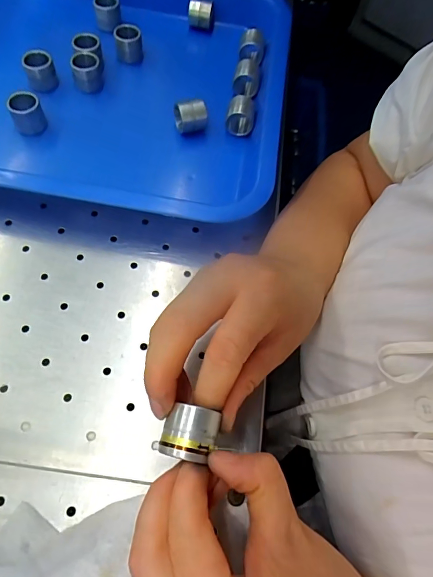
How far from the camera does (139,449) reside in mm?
242

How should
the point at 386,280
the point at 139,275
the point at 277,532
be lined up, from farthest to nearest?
1. the point at 139,275
2. the point at 386,280
3. the point at 277,532

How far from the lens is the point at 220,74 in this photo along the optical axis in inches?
18.70

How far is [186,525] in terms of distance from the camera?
0.16 metres

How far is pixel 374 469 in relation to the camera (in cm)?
20.3

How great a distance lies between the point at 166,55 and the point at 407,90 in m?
0.29

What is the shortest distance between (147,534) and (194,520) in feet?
0.07

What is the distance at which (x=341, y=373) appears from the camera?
23.3cm

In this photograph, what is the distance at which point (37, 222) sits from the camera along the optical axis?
30.8cm

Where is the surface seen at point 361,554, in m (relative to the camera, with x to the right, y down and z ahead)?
(0.074, 0.136, 0.205)

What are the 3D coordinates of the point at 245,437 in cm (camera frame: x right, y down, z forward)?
(1.8, 9.5, 25.5)

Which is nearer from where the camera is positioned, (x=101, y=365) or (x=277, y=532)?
(x=277, y=532)

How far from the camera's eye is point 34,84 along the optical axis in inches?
14.07

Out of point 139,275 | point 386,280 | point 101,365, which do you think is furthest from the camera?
point 139,275

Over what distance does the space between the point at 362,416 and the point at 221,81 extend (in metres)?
0.42

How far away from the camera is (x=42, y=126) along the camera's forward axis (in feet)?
1.11

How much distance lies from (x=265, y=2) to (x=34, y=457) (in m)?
0.46

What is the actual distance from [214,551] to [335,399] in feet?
0.37

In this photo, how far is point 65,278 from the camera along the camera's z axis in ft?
0.94

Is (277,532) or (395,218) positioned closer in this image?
(277,532)

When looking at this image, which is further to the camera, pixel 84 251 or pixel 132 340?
pixel 84 251

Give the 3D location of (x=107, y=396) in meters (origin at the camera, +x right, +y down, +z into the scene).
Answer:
(-0.068, 0.068, 0.253)

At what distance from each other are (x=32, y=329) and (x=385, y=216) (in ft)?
0.79
